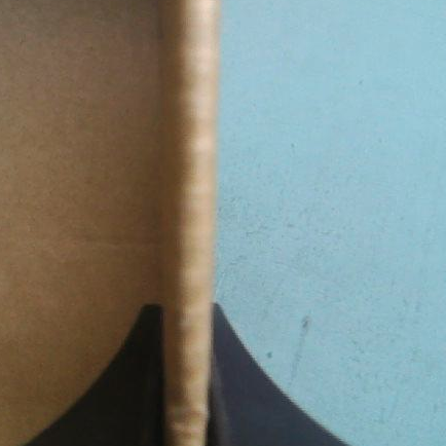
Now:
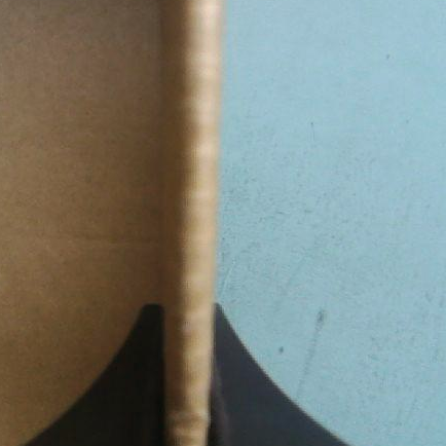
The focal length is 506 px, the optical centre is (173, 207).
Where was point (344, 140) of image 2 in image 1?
[323, 159]
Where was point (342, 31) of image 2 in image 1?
[318, 60]
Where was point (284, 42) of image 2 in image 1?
[264, 72]
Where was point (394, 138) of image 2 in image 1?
[368, 156]
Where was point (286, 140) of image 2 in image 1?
[269, 160]
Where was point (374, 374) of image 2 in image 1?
[357, 376]
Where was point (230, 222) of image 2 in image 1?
[219, 237]
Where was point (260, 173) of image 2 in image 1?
[246, 191]
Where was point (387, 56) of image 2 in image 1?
[360, 82]
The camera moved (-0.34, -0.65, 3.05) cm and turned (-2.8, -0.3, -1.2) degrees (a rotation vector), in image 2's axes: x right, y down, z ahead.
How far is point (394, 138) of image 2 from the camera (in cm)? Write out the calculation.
Match in image 1: (368, 156)
Lens distortion: small
With the camera's turn undone = (368, 156) rotated by (2.8, 0.3, 1.2) degrees = (374, 135)
Parallax in x = 374 - 394 = -20 px
Pixels from centre = 374 - 173 = 201 px
Depth = (focal length × move right - pixels from centre × move ahead) / parallax = (506 × (-0.34) - 201 × 3.05) / (-20) = (-172.04 - 613.05) / (-20) = -785.09 / (-20) = 39.3 cm
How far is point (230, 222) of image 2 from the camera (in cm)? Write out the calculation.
Match in image 1: (219, 237)
Lens distortion: small
With the camera's turn undone = (219, 237) rotated by (2.8, 0.3, 1.2) degrees = (221, 213)
Parallax in x = 221 - 230 = -9 px, too small to triangulate
Depth ≈ 37.2 cm
